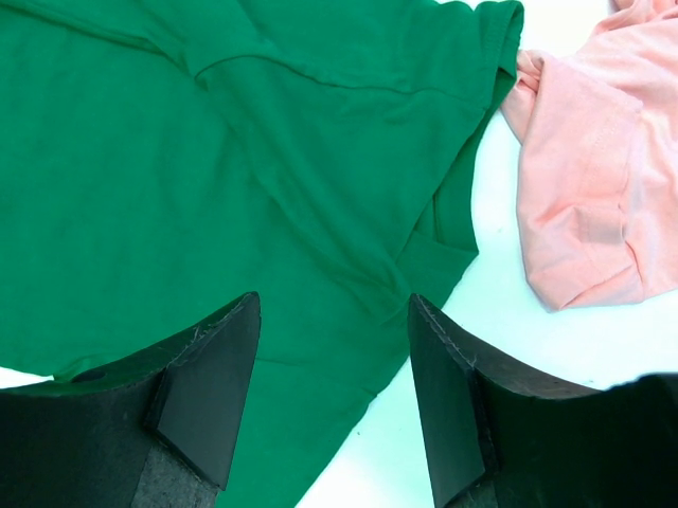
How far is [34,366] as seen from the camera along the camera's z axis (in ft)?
0.80

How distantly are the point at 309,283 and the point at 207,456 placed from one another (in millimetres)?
183

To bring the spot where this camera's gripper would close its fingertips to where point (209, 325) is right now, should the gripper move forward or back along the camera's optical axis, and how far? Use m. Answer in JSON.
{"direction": "back", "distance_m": 0.039}

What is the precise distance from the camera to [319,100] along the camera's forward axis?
0.28 m

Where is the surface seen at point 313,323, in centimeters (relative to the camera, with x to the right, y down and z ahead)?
(-2.3, 4.7, 27.5)

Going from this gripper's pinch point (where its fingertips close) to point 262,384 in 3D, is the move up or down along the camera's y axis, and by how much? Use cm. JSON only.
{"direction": "down", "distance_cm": 6.8}

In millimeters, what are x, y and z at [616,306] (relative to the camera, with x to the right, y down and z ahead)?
(213, 44, 328)

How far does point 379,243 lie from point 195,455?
0.20m

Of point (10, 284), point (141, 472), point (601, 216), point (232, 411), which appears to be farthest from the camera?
point (601, 216)

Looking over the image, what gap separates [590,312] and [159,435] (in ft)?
1.10

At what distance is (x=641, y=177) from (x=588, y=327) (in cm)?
12.2

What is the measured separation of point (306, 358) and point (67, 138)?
0.20 meters

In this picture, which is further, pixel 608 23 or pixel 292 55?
pixel 608 23

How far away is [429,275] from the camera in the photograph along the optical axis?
0.946ft

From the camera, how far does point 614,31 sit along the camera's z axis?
31.3cm

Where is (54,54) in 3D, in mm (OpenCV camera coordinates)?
(-176, -119, 248)

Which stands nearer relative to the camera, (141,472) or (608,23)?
(141,472)

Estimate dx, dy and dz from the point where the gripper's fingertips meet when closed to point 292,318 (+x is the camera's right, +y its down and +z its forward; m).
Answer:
(-0.030, 0.025, 0.124)

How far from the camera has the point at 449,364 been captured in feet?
0.29

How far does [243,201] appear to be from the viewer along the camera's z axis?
27.0cm

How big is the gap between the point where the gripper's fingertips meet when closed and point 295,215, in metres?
0.14

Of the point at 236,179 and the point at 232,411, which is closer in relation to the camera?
the point at 232,411

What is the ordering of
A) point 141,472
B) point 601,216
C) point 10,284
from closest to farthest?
1. point 141,472
2. point 10,284
3. point 601,216

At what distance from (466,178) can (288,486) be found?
0.24 m

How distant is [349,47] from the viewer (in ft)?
0.93

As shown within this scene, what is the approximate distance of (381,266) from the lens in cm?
27.0

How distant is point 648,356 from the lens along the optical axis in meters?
0.33
